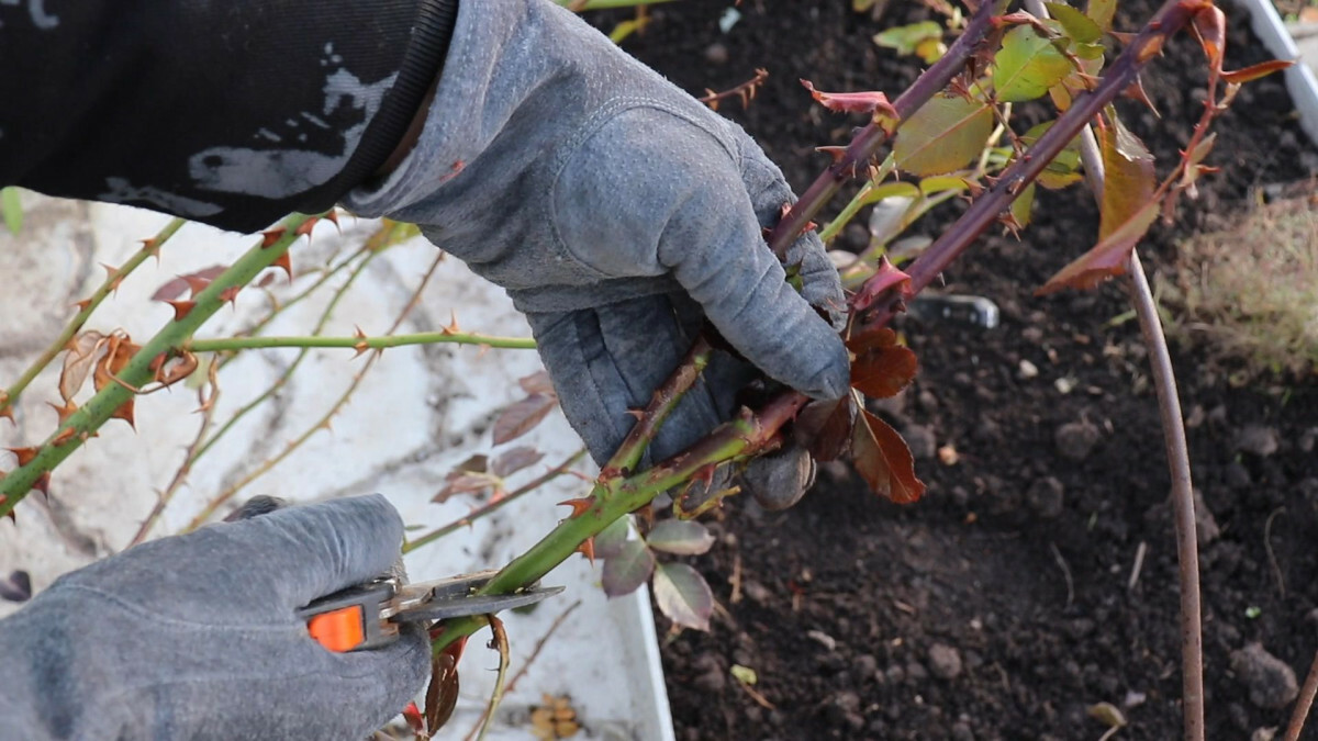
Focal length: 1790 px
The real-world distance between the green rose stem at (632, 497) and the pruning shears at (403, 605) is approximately 8.4 centimetres.
